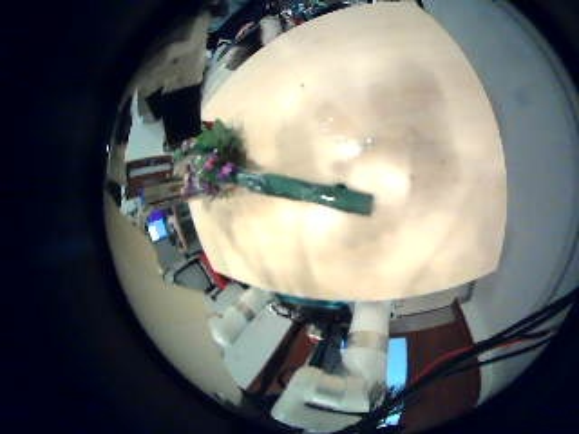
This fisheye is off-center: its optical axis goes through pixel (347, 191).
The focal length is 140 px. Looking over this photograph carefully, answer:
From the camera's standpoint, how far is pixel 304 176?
23.6 cm

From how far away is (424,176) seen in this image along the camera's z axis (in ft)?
0.68

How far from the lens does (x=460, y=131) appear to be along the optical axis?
0.598ft

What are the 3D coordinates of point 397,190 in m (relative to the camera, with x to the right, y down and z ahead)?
(0.083, 0.000, 0.218)

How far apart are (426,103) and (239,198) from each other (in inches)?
16.97

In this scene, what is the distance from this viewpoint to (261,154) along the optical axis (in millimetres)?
242

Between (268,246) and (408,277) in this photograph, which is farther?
(268,246)

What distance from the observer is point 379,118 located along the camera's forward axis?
0.20m

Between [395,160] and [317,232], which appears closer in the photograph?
[395,160]

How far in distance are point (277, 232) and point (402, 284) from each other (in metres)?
0.30

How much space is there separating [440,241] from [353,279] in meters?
0.20

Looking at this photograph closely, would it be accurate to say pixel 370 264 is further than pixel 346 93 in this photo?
Yes

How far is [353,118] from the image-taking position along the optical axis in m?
0.21

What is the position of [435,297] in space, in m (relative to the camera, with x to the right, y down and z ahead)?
(0.812, 0.987, 0.899)

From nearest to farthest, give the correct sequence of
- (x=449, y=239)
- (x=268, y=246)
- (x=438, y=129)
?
(x=438, y=129) < (x=449, y=239) < (x=268, y=246)

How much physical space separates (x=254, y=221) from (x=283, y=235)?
0.08 m

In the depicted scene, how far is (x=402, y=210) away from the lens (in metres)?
0.22

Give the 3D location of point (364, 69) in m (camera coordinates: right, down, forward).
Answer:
(0.030, -0.216, 0.188)

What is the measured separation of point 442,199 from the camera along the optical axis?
208 millimetres

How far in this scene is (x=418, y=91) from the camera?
0.600 feet

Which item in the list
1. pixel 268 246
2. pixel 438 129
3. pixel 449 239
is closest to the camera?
pixel 438 129

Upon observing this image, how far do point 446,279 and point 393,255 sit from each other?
0.527 feet

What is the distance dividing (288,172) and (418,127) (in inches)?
9.50
